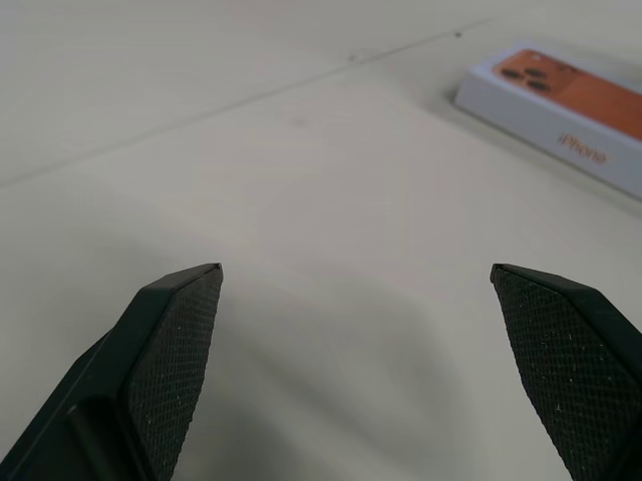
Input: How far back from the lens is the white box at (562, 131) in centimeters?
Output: roughly 25.2 centimetres
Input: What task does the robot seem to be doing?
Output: Probably reaching for a phone box
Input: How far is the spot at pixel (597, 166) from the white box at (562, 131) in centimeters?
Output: roughly 3.1 centimetres
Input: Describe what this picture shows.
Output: Two black gripper fingers are held apart over a pale surface, with a white iPhone box showing an orange phone at the upper right.
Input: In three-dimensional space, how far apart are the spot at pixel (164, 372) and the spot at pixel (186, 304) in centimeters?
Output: roughly 1.5 centimetres
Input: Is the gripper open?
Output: Yes, it's open.
